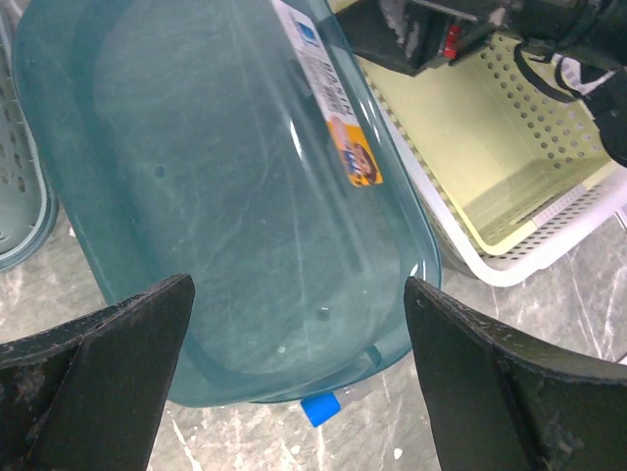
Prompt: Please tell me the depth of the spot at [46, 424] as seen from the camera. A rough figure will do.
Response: roughly 62 mm

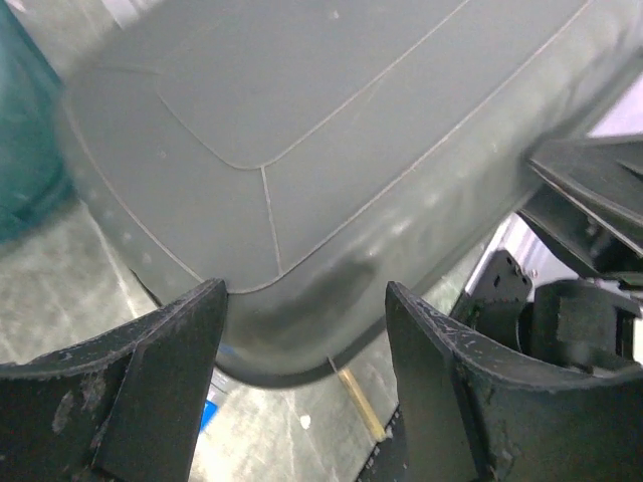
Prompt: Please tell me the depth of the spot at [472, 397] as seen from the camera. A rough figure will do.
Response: roughly 76 mm

